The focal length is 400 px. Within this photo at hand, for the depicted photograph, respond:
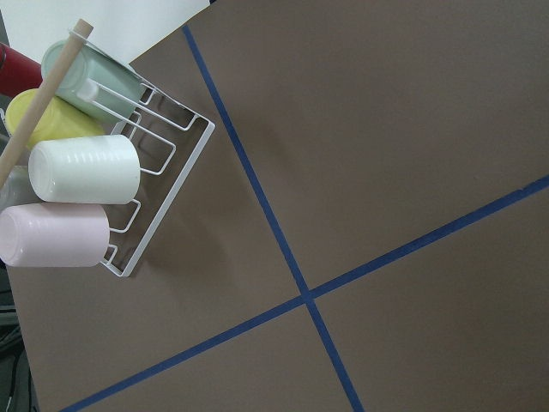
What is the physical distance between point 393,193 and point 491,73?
154 millimetres

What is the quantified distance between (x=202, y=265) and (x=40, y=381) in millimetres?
284

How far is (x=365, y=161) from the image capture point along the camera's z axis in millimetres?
429

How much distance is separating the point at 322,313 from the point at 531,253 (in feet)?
0.675

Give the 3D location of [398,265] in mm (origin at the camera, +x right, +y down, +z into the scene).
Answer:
(124, 58, 402)

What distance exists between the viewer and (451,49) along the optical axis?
1.368 feet

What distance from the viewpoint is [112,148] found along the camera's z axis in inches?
15.87

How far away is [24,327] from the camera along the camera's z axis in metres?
0.555

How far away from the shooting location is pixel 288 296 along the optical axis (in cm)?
43.5

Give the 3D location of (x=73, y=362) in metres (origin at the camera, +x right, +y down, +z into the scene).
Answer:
(-0.262, 0.201, 0.517)

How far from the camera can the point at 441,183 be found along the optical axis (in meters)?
0.400

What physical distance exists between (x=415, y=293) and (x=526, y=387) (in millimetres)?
120

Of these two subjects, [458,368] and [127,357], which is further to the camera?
[127,357]

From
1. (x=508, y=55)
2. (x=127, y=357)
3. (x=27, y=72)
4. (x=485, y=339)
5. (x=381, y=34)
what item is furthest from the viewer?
(x=27, y=72)

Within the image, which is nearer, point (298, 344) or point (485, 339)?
point (485, 339)

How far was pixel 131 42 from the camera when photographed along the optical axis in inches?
27.68

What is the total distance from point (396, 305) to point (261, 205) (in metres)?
0.181

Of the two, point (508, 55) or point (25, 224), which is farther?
point (508, 55)

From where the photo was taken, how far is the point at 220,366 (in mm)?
449

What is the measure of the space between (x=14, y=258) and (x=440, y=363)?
411 millimetres

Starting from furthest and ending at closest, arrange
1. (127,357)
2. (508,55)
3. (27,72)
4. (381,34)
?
(27,72)
(127,357)
(381,34)
(508,55)

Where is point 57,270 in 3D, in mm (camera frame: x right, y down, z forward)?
(-300, 86, 550)

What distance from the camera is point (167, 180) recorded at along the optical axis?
1.665 ft
